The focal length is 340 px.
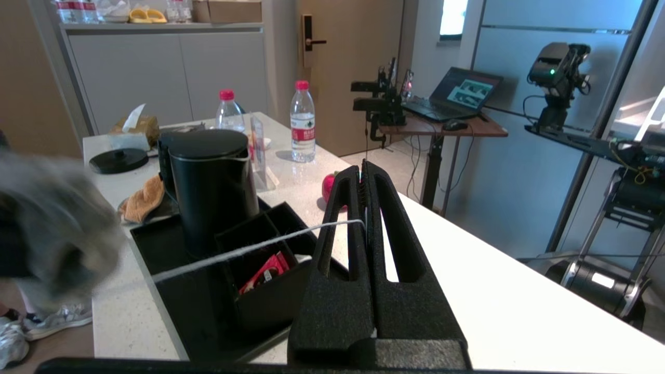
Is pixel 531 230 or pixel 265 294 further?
pixel 531 230

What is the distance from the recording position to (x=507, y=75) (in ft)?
5.129

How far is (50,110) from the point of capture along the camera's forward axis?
6.205ft

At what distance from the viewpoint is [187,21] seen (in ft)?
6.606

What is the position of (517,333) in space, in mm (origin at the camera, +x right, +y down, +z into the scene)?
(235, 185, 427)

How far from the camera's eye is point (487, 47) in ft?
5.335

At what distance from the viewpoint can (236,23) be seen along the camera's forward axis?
6.879 feet

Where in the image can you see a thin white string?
(234, 253)

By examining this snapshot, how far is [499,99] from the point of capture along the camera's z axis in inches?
63.27

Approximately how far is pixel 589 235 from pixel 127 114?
2317 mm

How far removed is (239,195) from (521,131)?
138.7 centimetres

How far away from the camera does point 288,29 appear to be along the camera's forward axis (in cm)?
238.8

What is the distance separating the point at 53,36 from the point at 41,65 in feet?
0.611

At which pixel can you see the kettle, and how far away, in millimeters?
[210,187], 502 millimeters

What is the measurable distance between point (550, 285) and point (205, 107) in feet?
7.178

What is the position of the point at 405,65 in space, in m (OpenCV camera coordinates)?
(0.666, -1.177, 3.135)

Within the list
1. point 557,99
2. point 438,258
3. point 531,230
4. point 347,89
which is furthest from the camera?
point 347,89

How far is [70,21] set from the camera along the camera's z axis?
5.576ft

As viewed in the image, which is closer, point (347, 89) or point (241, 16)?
point (241, 16)
